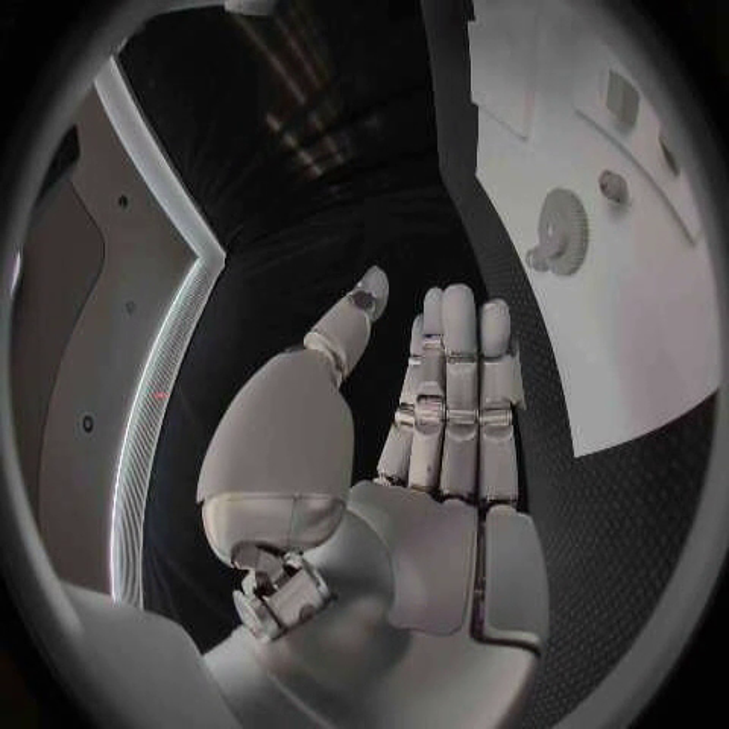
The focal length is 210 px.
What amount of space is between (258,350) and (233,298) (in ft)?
1.65

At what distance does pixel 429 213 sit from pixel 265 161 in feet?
3.17

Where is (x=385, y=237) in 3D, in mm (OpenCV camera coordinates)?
(86, -476, 903)

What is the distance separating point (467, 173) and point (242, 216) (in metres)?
1.53

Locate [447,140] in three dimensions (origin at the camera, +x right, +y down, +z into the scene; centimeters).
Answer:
(20.0, -44.3, 37.4)

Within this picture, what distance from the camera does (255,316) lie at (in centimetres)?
98.1

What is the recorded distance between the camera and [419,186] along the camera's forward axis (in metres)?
0.95

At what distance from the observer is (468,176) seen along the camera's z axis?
1.039ft

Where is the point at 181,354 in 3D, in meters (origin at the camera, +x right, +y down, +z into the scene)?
(-1.296, -0.052, 1.102)

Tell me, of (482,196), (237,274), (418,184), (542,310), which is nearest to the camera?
(542,310)

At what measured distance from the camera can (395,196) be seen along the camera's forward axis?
997 millimetres

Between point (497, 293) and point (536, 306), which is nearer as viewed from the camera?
point (536, 306)

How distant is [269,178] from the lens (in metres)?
1.00

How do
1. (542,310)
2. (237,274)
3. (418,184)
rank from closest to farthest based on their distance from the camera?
1. (542,310)
2. (418,184)
3. (237,274)

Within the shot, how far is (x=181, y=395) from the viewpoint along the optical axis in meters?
1.00

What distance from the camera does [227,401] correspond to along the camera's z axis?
850 mm

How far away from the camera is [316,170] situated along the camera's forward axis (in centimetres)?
97.4

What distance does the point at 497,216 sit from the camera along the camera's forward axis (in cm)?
24.1

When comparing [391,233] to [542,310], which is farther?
[391,233]

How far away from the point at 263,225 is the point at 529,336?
1.64m

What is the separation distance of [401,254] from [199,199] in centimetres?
151.7

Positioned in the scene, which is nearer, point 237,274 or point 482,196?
point 482,196

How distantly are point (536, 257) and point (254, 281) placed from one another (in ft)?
4.30
